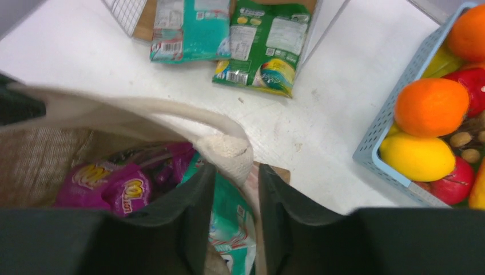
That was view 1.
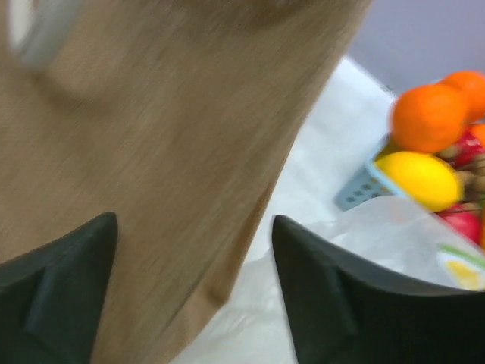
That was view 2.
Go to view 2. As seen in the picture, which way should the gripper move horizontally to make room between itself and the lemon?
left
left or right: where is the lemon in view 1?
right
